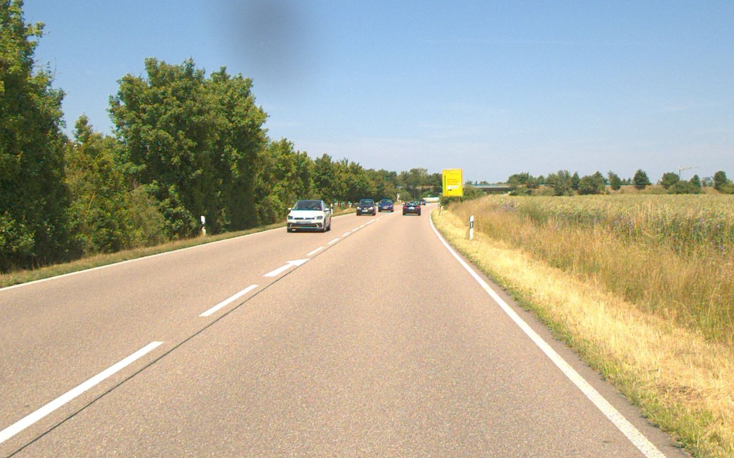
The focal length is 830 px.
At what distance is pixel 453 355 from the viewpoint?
823cm

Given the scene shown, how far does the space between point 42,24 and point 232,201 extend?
22.2 metres

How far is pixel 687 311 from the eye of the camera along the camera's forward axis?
38.2 ft

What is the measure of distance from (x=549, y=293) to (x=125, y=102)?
2591cm

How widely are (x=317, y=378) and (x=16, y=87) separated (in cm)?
1481

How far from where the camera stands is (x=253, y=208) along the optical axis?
46590 millimetres

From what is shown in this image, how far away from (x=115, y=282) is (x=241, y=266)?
13.6 ft

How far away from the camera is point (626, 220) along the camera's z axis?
881 inches

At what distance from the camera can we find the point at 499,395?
6.62 meters

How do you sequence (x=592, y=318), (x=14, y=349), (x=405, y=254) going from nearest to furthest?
(x=14, y=349)
(x=592, y=318)
(x=405, y=254)

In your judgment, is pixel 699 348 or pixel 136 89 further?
pixel 136 89

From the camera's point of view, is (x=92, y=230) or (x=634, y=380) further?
(x=92, y=230)

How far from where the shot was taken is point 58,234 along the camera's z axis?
21579 mm

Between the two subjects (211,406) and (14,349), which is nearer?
(211,406)

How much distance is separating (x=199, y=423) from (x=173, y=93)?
1117 inches

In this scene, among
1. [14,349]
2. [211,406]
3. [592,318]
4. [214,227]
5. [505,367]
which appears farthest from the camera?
[214,227]

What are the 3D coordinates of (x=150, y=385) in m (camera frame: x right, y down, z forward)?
(-1.76, 1.22, 6.95)

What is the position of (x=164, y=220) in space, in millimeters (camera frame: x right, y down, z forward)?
(-7680, -315, 32162)

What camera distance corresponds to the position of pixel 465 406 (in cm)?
628

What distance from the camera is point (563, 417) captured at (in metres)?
5.90

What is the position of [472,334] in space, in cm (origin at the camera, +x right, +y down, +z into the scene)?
(121, 116, 956)

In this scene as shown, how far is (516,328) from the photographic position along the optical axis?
10.0m

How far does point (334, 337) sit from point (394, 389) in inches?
104
